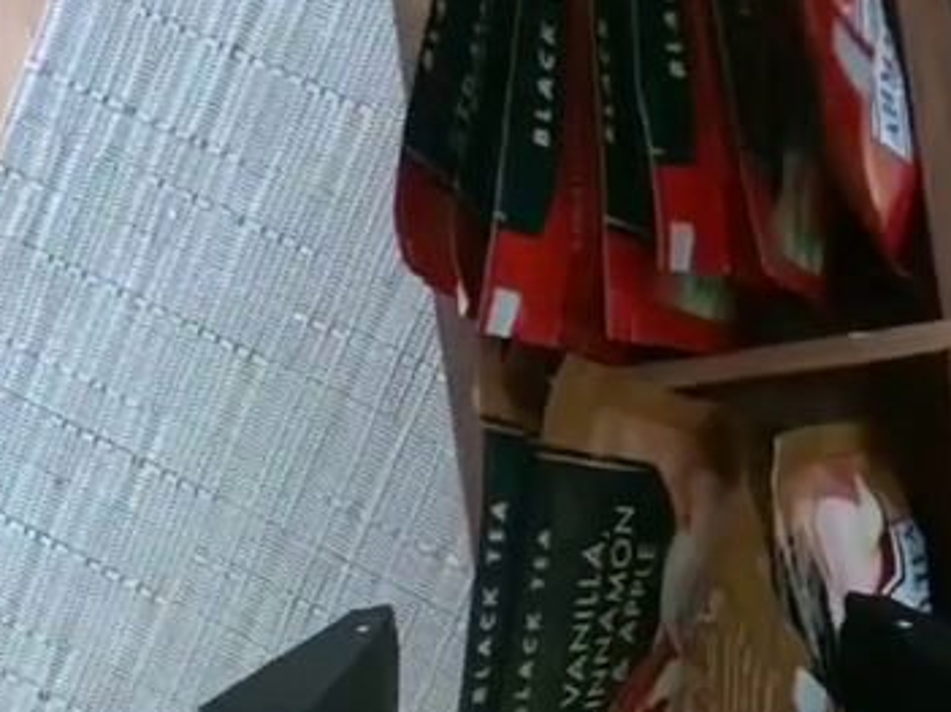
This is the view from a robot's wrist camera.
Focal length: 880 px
Suppose the photo is turned upside down. Does the red sachets located at (605, 163) end up nearer the top than the pale vanilla sachets located at (564, 637)? no
If you cropped rows off the bottom of the photo one at a time, which of the pale vanilla sachets located at (564, 637) or the red sachets located at (605, 163) would disappear first? the pale vanilla sachets
